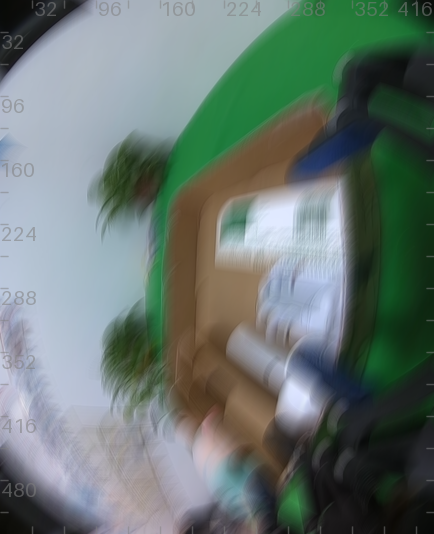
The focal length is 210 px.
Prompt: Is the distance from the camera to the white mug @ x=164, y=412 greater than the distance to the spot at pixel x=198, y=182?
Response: Yes.

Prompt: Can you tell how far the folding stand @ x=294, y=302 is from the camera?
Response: Approximately 6.3 in.

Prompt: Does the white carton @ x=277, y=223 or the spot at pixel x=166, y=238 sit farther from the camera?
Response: I'd go with the spot at pixel x=166, y=238.

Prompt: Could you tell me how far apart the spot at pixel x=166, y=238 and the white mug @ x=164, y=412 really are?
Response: About 23.1 in apart.

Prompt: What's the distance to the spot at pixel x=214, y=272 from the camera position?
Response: That's 13.0 in.

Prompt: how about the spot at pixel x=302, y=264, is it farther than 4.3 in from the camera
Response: Yes.

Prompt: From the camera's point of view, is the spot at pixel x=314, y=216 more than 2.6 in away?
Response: Yes.

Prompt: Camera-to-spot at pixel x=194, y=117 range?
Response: Roughly 21.8 in from the viewpoint.

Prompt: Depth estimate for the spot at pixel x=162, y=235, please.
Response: Its depth is about 31.2 in.

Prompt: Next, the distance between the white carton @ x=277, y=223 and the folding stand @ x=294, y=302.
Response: My estimate is 3.3 in.

